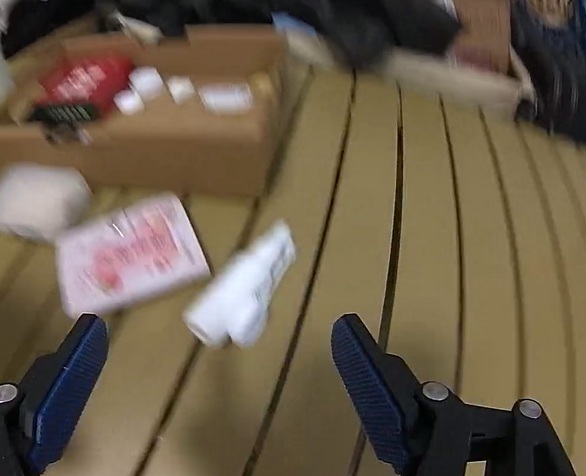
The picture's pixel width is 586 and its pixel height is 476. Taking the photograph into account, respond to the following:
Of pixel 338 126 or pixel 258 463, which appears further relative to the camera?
pixel 338 126

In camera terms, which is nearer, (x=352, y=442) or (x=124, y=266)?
(x=352, y=442)

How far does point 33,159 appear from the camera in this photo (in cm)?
27.6

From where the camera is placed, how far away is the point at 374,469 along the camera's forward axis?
18.3 cm

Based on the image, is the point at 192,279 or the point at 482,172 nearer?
the point at 192,279

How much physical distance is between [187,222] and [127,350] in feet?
0.331

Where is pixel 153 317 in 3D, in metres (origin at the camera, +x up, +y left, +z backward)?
(-0.055, 0.093, -0.231)

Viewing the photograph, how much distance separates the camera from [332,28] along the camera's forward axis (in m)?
0.440

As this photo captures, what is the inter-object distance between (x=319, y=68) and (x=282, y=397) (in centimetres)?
41.2

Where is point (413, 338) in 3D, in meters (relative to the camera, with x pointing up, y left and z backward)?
(-0.069, -0.085, -0.237)

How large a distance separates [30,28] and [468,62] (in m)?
0.855

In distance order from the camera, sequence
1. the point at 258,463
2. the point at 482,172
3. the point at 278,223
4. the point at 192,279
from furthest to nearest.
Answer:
the point at 482,172, the point at 278,223, the point at 192,279, the point at 258,463

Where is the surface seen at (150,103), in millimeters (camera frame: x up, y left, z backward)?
(160, 165, -388)

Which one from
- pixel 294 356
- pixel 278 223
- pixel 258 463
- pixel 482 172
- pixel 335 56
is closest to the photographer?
pixel 258 463

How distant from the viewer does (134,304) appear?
0.773ft

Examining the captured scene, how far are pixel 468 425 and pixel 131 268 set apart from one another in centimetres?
22.8

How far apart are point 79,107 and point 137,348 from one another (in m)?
0.290

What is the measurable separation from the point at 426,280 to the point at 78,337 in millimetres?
241

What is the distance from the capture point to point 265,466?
7.14 inches

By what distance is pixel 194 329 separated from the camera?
0.713 ft

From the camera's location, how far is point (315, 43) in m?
0.473

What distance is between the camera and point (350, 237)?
0.287m

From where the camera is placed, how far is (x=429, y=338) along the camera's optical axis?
237 mm
